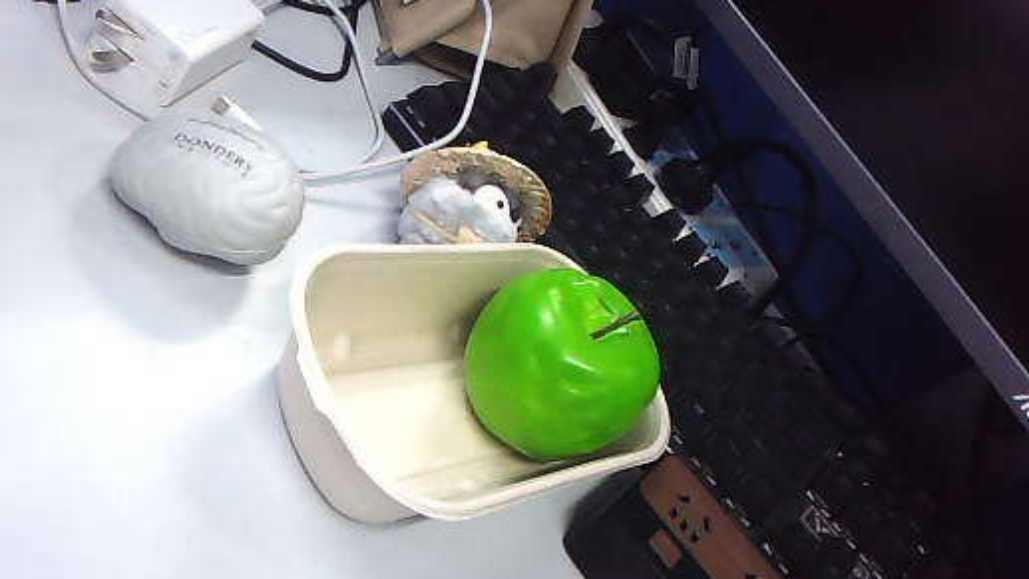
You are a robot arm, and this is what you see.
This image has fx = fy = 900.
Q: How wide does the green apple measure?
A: ~84 millimetres.
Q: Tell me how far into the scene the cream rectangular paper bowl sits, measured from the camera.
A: ~368 millimetres.
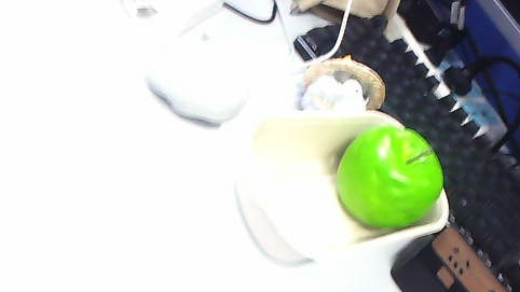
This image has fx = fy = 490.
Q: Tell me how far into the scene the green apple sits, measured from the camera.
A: ~364 millimetres.
